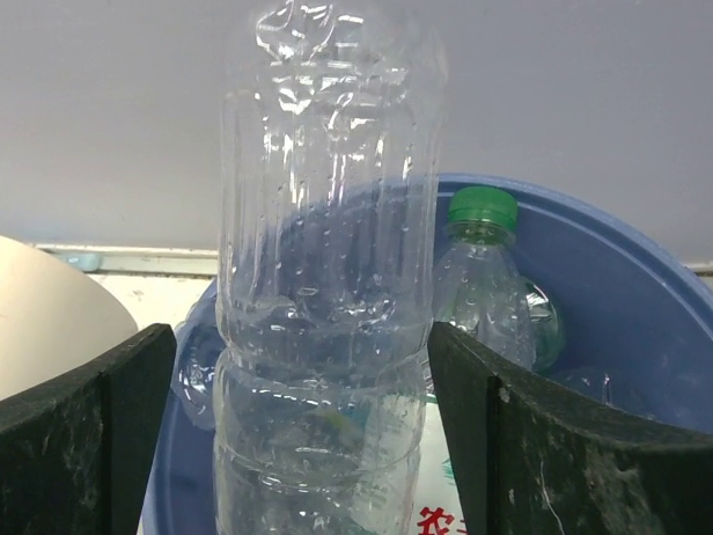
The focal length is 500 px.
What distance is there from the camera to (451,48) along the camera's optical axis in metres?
0.326

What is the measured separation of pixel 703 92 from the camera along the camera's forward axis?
13.48 inches

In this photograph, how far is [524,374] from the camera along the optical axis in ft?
0.342

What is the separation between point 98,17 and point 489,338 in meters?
0.321

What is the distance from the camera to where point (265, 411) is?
172 millimetres

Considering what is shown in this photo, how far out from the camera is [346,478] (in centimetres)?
17.3

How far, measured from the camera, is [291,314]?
18.1 centimetres

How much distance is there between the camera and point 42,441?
7.5 centimetres

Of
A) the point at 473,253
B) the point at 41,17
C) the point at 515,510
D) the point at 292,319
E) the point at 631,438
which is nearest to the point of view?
the point at 631,438

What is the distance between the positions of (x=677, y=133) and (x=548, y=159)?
0.087 metres

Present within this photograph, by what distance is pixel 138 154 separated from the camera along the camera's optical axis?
1.462 ft

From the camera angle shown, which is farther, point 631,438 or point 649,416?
point 649,416

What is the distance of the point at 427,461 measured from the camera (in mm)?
189

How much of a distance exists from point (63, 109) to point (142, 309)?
23.6 cm

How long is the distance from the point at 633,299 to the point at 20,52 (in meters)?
0.428

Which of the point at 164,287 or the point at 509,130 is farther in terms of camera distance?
the point at 164,287

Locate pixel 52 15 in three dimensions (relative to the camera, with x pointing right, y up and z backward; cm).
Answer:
(-20.6, 17.1, -32.3)

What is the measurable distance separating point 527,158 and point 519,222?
179 millimetres

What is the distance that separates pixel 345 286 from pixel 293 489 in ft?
0.241

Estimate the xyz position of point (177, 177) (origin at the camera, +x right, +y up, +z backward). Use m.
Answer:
(-0.172, 0.086, -0.471)

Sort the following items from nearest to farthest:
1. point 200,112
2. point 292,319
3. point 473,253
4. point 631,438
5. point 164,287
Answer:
point 631,438
point 292,319
point 473,253
point 200,112
point 164,287

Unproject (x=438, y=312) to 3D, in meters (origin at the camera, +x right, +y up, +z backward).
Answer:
(0.035, -0.019, -0.219)

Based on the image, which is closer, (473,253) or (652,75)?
(473,253)
